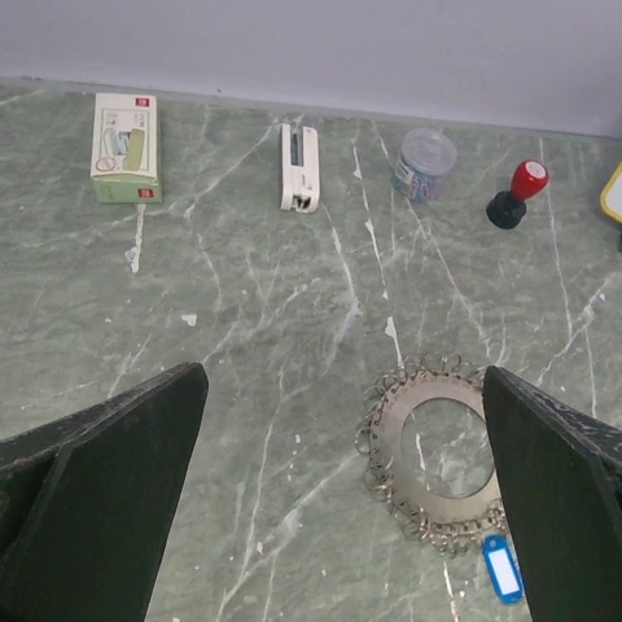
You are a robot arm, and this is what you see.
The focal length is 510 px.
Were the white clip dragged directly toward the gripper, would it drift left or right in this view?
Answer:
right
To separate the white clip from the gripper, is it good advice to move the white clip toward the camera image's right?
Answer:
no
